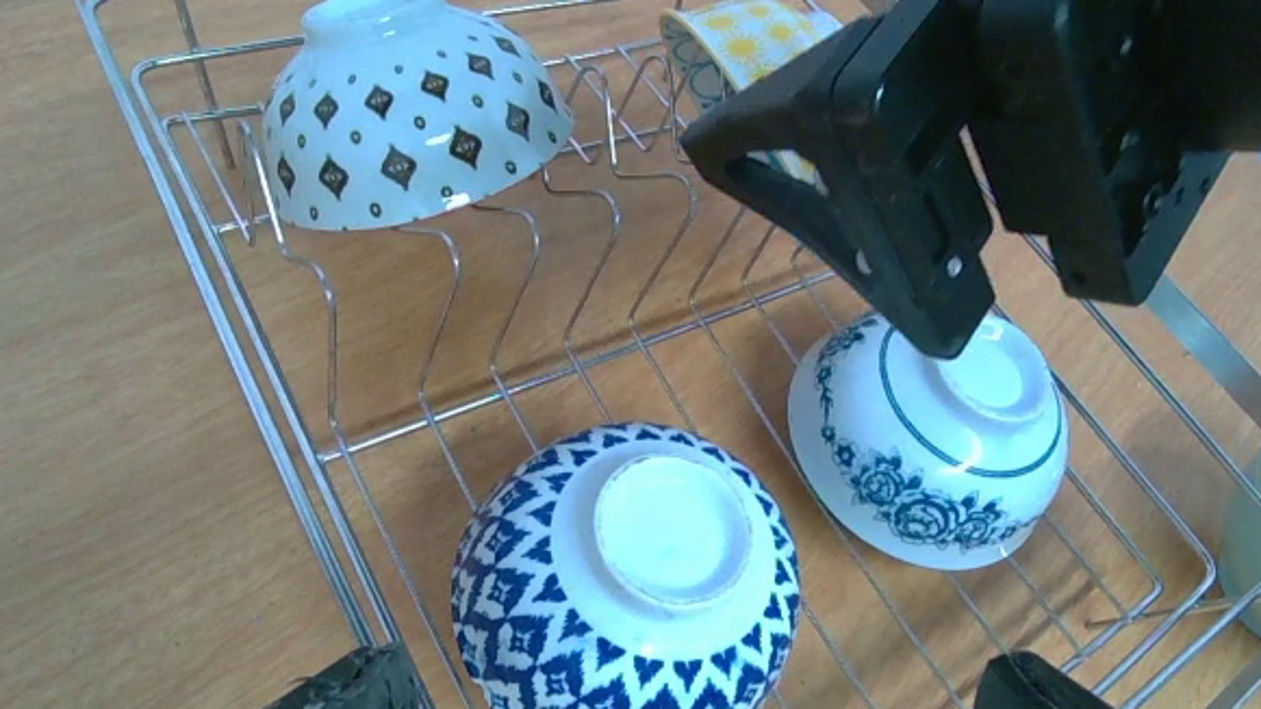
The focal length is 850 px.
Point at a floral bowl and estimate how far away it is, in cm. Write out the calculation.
Location: (934, 456)
Opposite edges: (792, 440), (1065, 445)
Size in the image = √((1065 − 792)² + (445 − 440)²) = 273 px
Physical size ≈ 10.3 cm
Distance = focal length × physical size / size in the image = 850 × 10.3 / 273 = 32.1 cm
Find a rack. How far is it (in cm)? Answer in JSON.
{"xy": [413, 358], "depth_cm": 34.6}
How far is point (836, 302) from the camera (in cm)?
42.4
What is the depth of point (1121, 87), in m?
0.13
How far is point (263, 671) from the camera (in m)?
0.27
